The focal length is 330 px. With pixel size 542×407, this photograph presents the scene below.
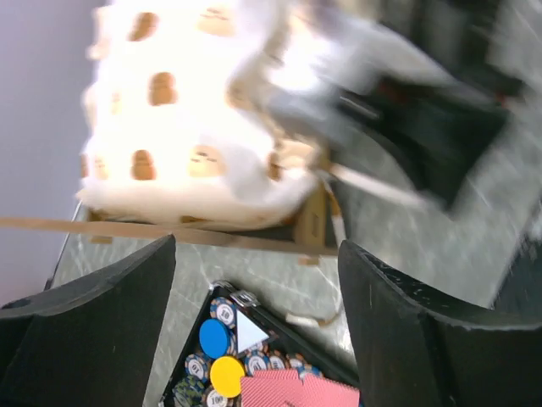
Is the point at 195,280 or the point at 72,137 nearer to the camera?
the point at 195,280

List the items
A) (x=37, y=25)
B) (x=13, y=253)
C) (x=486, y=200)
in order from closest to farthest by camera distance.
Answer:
1. (x=486, y=200)
2. (x=37, y=25)
3. (x=13, y=253)

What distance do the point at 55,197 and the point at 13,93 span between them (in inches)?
8.39

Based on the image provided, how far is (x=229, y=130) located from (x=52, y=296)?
9.67 inches

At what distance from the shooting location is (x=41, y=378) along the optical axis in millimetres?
66

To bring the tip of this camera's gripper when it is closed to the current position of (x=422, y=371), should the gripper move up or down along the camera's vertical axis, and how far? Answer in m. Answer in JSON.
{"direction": "down", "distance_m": 0.018}

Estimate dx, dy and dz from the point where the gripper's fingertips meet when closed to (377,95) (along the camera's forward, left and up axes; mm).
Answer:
(28, -64, 77)

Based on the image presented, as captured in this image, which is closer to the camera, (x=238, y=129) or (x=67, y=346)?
(x=67, y=346)

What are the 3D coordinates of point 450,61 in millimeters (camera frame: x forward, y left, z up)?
(168, -93, 74)

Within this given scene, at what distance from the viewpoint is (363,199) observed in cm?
39.4

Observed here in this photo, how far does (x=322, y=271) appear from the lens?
1.330 ft

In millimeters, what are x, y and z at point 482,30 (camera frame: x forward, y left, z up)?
(168, -109, 90)

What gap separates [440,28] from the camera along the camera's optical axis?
0.170 m

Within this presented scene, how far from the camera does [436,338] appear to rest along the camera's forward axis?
0.064 meters

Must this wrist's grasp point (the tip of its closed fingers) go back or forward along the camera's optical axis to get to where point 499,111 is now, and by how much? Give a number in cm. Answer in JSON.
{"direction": "forward", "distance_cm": 3.7}

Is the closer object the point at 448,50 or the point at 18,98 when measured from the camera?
the point at 448,50

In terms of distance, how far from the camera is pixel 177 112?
0.311m

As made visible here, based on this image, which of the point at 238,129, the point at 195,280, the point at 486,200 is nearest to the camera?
the point at 238,129

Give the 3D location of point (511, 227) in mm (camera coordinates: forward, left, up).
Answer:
(316, -234, -21)

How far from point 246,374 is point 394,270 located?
0.369 metres

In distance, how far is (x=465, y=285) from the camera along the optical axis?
329 mm

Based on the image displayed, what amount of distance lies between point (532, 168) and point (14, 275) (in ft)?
2.858

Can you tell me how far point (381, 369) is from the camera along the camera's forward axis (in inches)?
3.76

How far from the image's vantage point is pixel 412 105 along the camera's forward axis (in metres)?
0.178

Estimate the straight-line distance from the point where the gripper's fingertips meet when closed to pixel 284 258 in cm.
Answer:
29.0

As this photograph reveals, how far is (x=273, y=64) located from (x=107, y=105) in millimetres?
200

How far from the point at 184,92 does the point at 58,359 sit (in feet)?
0.912
